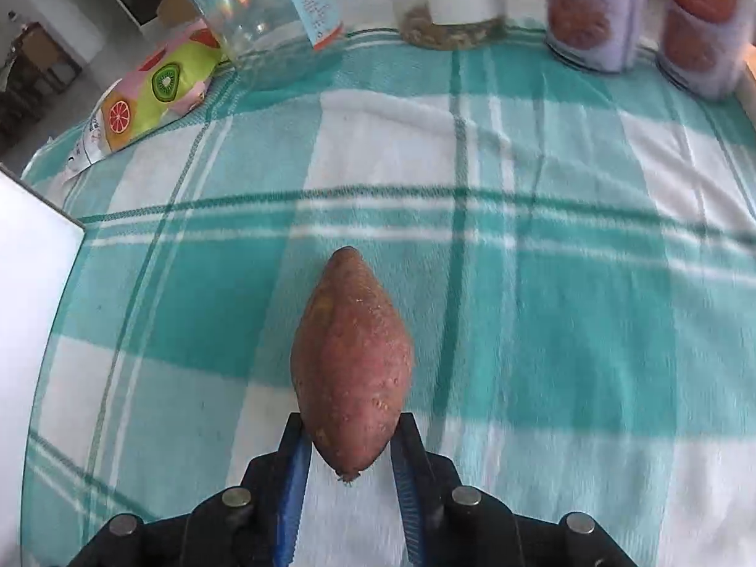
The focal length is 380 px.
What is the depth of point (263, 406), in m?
0.160
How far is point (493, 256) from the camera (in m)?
0.151
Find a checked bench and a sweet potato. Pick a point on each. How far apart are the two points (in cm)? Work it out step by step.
Checked bench: pixel (590, 335), depth ≈ 12.9 cm
Sweet potato: pixel (353, 360), depth ≈ 11.5 cm
Offset in the image plane ≈ 9.4 cm
Depth offset = 12.9 - 11.5 = 1.4 cm
Straight-line distance = √(offset in the image plane² + depth offset²) = √(9.4² + 1.4²) = 9.5 cm
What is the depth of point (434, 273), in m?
0.156
